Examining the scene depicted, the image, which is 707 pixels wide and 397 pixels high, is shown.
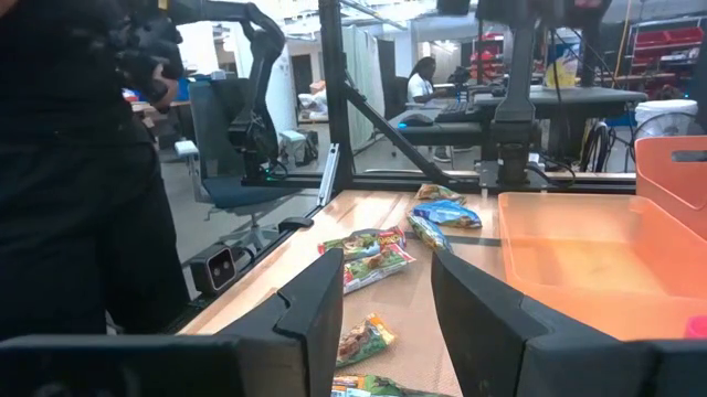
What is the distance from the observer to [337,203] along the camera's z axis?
74.1 cm

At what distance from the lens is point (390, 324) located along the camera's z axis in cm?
36.5

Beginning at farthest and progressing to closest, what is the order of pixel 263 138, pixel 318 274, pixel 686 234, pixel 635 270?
1. pixel 263 138
2. pixel 635 270
3. pixel 686 234
4. pixel 318 274

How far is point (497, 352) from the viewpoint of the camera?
67 mm

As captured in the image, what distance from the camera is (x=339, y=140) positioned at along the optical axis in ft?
2.571

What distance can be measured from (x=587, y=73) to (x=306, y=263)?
1286 millimetres

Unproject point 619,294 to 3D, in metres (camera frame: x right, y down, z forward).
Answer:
(0.213, 0.077, 0.286)

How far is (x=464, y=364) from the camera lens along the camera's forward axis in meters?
0.083

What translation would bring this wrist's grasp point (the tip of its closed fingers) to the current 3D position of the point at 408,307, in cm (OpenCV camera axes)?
(4.8, 9.9, 28.1)

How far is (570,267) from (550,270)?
2.7cm

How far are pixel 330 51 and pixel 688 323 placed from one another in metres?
0.675

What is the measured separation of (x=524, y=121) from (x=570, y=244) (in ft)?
0.854

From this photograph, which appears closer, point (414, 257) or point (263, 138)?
point (414, 257)

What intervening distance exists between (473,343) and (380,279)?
0.377 m

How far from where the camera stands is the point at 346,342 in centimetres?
31.9

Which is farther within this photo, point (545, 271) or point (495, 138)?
point (495, 138)

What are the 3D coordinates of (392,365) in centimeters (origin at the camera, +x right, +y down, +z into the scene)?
(3.3, 14.5, 31.2)

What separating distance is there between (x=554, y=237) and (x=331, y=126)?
0.476 metres

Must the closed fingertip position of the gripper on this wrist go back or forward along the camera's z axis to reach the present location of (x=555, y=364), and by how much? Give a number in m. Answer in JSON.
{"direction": "back", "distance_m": 0.058}

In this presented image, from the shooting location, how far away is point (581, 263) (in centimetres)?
45.2

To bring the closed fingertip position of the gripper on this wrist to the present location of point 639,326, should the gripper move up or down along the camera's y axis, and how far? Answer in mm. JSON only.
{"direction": "down", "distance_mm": 83}

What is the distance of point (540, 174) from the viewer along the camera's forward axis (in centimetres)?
70.3

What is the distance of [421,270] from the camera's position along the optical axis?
1.516ft

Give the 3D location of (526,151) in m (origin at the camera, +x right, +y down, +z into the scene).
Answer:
(0.329, -0.092, 0.683)

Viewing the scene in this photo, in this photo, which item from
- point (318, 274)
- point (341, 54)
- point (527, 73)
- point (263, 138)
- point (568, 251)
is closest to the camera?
point (318, 274)

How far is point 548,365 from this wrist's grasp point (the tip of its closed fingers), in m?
0.060

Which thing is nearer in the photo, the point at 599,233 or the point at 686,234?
the point at 686,234
